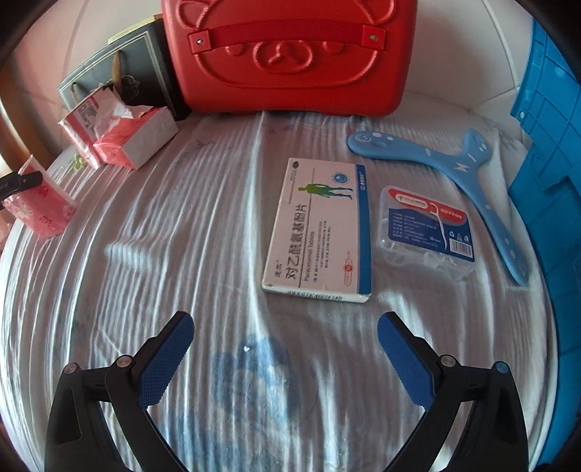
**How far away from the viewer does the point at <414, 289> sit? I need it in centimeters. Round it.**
It's 14 cm away.

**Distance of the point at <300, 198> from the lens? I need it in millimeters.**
Roughly 171 mm.

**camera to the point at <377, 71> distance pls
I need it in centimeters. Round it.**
Close to 17 cm.

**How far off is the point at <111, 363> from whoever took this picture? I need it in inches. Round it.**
Roughly 5 in from the viewpoint.

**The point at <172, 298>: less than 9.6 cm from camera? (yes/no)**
No

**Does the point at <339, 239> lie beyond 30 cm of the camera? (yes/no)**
No

